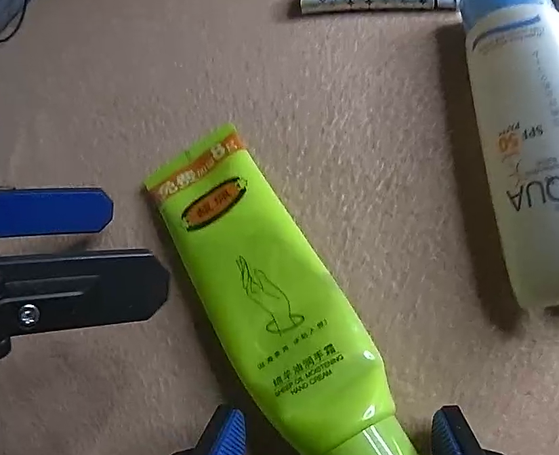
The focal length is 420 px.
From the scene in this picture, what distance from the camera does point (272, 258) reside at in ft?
0.428

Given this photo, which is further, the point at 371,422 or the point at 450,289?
the point at 450,289

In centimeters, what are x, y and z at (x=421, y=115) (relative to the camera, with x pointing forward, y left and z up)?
(15.4, -5.4, 4.6)

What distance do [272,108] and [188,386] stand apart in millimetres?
117

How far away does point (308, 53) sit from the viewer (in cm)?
18.4

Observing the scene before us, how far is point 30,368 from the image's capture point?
6.59 inches

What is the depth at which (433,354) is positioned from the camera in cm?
12.0

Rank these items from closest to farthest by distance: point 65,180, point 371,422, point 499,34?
point 371,422 → point 499,34 → point 65,180

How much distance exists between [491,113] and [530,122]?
0.015 m

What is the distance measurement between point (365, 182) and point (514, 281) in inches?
2.50

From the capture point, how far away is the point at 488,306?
12.1 cm

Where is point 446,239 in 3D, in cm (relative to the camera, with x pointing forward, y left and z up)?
(13.3, -5.6, -0.3)

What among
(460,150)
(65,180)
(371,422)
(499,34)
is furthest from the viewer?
(65,180)

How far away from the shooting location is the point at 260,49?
194 mm

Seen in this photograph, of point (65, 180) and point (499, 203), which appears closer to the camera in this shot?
point (499, 203)

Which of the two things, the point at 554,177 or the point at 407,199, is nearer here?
the point at 554,177

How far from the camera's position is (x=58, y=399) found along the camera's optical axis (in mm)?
156

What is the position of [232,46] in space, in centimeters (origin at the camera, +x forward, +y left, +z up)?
(20.1, 2.6, 9.4)

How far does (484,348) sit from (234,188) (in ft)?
0.327

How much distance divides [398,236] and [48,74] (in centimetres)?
26.8

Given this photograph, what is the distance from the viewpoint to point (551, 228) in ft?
0.330

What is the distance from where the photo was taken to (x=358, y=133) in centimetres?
15.9

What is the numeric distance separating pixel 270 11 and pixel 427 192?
0.136m
